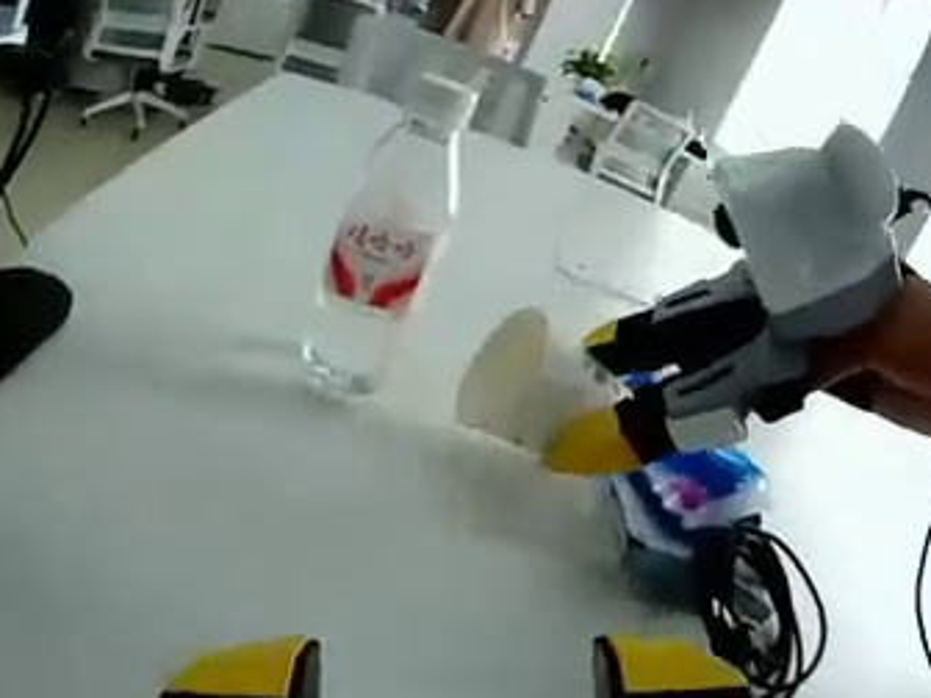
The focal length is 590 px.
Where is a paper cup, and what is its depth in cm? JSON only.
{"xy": [530, 383], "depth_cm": 26.0}
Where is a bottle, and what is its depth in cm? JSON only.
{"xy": [394, 225], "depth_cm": 25.9}
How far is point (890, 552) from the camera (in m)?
0.424
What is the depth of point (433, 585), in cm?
24.7
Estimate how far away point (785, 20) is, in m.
3.519
